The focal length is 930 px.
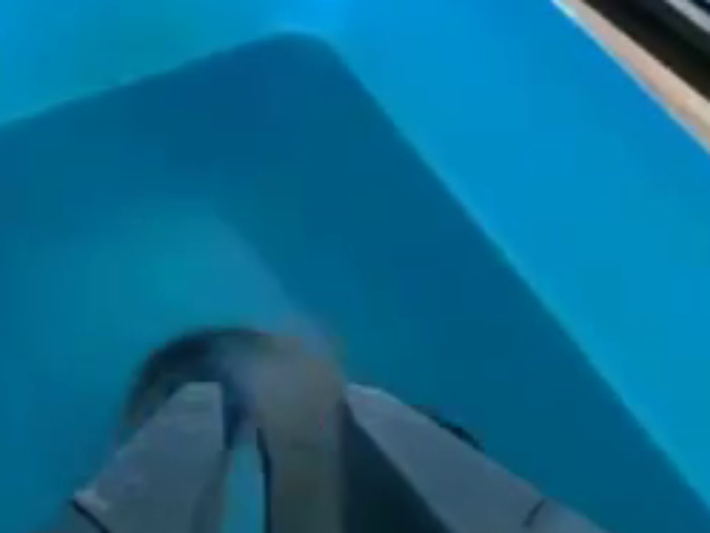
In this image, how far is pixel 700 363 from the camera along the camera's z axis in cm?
23.3

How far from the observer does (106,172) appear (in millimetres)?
261

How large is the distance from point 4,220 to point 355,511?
0.179 meters

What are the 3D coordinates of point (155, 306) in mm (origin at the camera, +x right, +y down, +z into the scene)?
(-53, 10, 240)

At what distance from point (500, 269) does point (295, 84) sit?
0.087 metres

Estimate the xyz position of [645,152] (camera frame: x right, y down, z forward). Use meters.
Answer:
(0.066, -0.026, 0.227)

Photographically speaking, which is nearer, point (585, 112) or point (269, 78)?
point (585, 112)

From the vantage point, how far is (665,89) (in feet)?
1.072

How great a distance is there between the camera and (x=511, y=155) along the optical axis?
0.260 m

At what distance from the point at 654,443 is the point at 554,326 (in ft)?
0.126

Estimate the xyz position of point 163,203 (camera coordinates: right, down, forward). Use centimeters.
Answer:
(-5.5, -1.8, 26.0)

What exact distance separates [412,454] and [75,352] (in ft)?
0.523

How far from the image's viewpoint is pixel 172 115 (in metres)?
0.279

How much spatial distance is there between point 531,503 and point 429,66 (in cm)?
21.1

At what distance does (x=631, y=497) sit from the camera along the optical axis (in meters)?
0.236

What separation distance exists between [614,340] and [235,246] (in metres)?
0.102

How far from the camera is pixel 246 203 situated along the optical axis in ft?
0.870

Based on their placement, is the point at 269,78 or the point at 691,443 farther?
the point at 269,78

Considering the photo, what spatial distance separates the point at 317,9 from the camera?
0.984ft

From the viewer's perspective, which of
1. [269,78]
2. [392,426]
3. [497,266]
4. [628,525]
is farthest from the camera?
[269,78]

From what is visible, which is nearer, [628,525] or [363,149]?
[628,525]

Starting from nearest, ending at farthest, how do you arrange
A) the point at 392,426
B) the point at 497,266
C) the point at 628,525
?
the point at 392,426
the point at 628,525
the point at 497,266

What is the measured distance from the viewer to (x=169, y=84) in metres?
0.285
